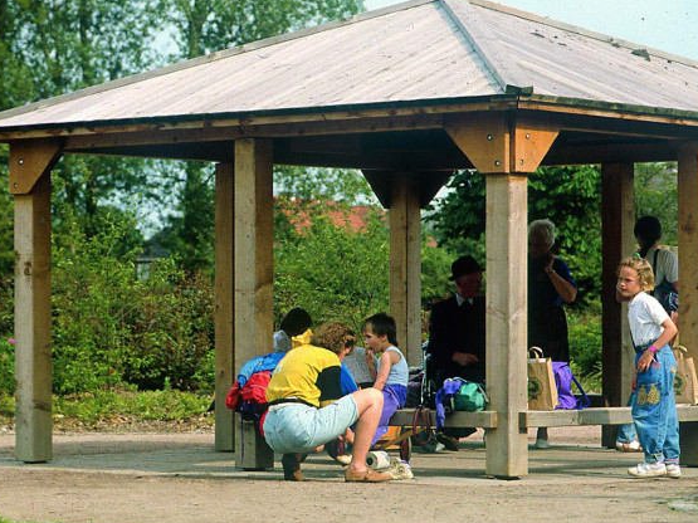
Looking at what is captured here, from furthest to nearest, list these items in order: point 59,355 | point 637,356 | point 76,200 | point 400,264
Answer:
point 76,200 → point 59,355 → point 400,264 → point 637,356

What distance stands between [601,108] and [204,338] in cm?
1212

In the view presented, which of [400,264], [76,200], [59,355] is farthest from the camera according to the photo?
[76,200]

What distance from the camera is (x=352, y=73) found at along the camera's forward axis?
11.5 meters

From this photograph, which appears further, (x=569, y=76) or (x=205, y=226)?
(x=205, y=226)

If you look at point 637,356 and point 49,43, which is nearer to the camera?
point 637,356

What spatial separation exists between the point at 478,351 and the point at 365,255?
8.90 meters

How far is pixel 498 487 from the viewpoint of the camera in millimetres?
10151

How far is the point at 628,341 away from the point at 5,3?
2536cm

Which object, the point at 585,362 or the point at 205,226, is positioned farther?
the point at 205,226

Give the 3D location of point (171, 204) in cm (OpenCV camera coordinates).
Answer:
(-464, -150, 3747)

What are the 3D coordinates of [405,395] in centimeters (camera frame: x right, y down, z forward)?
(45, 108, 1143)

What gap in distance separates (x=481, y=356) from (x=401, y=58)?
2832 millimetres

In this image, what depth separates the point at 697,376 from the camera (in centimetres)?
1141

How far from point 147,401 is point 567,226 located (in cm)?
999

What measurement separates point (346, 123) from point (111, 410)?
8667 mm

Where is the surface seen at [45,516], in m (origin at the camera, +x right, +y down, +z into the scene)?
(-1.89, 1.59, 8.98)

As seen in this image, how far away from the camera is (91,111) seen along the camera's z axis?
12320 millimetres

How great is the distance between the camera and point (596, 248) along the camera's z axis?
84.5 ft

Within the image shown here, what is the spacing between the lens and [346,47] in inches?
496

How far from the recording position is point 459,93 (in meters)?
10.0

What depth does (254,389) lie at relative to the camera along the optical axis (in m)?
10.7

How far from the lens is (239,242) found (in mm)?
11603
